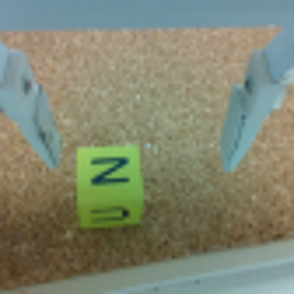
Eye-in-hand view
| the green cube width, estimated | 33 millimetres. |
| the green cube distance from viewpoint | 196 millimetres. |
